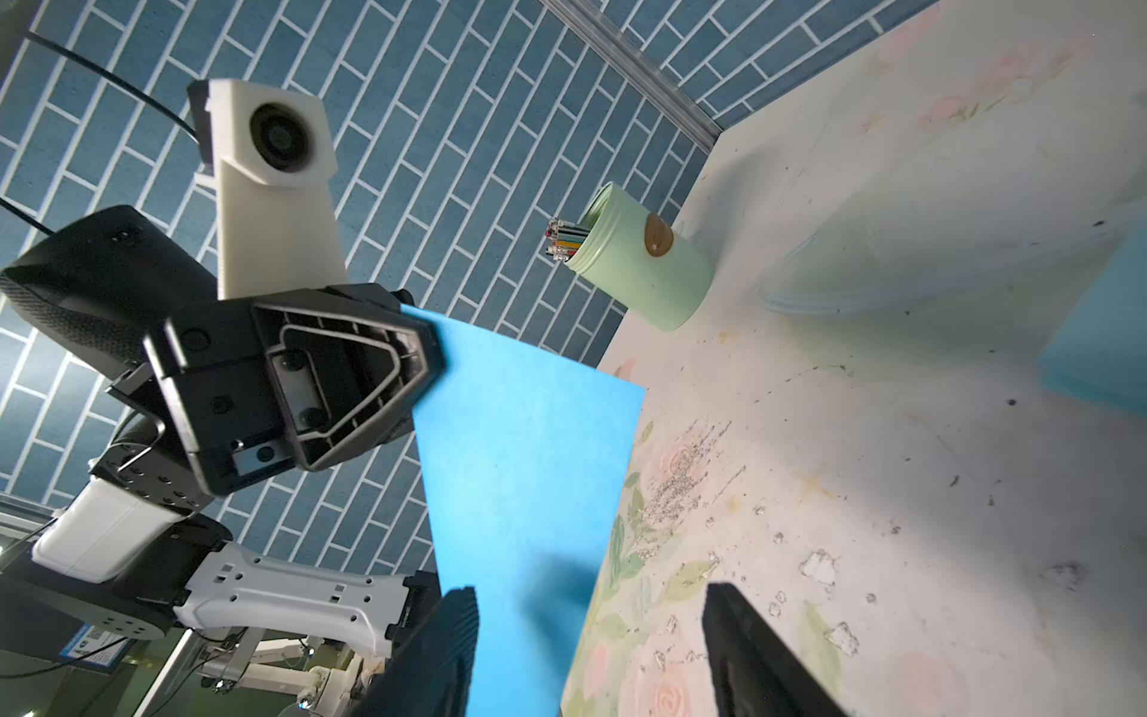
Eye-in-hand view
[request] What's the depth to the paper at pixel <523, 422>?
Options: 12.3 centimetres | 1.5 centimetres | 3.1 centimetres | 6.2 centimetres
[reply] 12.3 centimetres
[request] How big is the green pencil cup at pixel <635, 260> along its longest side?
Options: 18.3 centimetres | 11.9 centimetres
[reply] 18.3 centimetres
